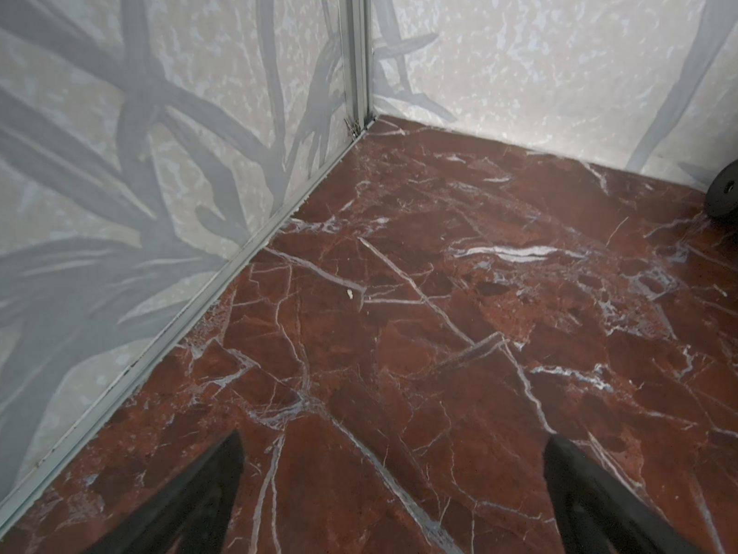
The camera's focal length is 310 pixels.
Is the gap between the camera and the spot at (403, 331) smaller than 10 cm? Write 1 for yes and 0 for no.
Answer: 0
Which is further off, the spot at (456, 294) or the spot at (324, 243)?
Answer: The spot at (324, 243) is further.
Could you estimate how far the spot at (180, 436) is from the camera?
Answer: It's 20.3 cm away.
Is the spot at (122, 234) at less than 50 cm from the camera? Write 1 for yes and 0 for no.
Answer: 1
